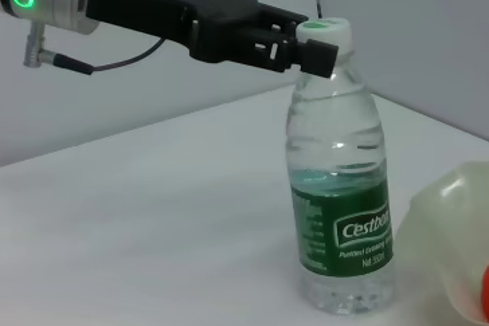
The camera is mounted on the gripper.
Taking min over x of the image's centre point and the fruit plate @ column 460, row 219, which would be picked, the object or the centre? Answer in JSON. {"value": "the centre"}
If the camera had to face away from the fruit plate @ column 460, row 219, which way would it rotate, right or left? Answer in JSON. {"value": "left"}
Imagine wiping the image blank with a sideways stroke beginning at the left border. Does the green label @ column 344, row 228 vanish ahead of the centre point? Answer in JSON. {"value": "no"}
